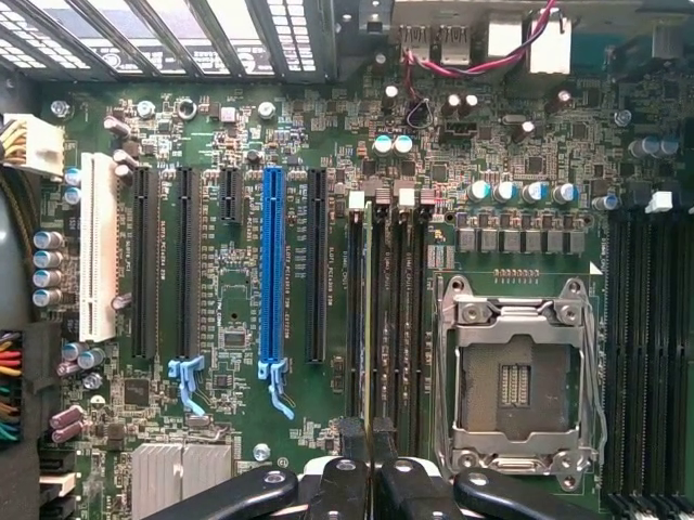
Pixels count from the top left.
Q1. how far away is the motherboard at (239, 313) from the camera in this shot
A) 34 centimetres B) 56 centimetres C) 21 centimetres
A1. C) 21 centimetres

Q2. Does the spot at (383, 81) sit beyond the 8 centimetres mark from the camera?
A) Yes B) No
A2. A) Yes

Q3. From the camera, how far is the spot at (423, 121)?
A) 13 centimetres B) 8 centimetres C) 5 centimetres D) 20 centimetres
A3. D) 20 centimetres

